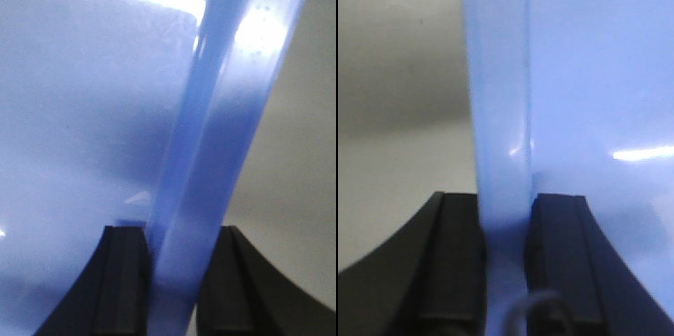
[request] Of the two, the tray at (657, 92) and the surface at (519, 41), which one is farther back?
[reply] The tray at (657, 92).
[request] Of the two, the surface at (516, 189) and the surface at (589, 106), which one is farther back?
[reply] The surface at (589, 106).
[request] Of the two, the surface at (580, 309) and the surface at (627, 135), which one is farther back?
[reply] The surface at (627, 135).
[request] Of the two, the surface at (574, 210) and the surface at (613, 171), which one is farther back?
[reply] The surface at (613, 171).
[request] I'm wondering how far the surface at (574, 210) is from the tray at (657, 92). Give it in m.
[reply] Roughly 0.07m.
